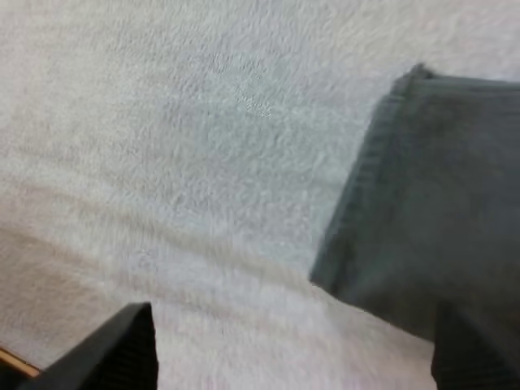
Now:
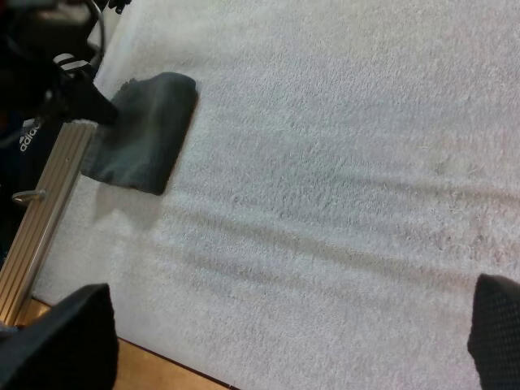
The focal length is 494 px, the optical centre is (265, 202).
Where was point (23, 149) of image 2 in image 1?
out of view
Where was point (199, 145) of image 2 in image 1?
[124, 118]
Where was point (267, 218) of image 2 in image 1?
[225, 232]
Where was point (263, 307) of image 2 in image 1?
[227, 356]
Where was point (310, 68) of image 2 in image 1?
[274, 17]
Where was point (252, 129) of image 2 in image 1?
[196, 101]
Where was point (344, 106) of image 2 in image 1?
[326, 79]
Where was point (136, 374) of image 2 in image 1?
out of view
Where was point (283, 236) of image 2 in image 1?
[249, 260]
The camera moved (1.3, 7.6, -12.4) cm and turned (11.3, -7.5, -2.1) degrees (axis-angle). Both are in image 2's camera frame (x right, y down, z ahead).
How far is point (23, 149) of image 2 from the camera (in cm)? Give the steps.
Same point in image 1: out of view, so can't triangulate
Depth by eye ≈ 115.6 cm
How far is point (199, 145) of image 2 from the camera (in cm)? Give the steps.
Same point in image 1: (124, 118)
Lens distortion: small
Corrected for the turn = (124, 118) rotated by (-11.3, 7.5, 2.1) degrees = (195, 214)
Shift in y = 214 − 145 = 69 px
Pixels from centre = 214 − 202 = 12 px
Depth = (focal length × move down − pixels from centre × move ahead) ÷ shift = (494 × 7.6 − 12 × (-12.4)) ÷ 69 = (3754.4 − (-148.8)) ÷ 69 = 3903.2 ÷ 69 = 56.6 cm
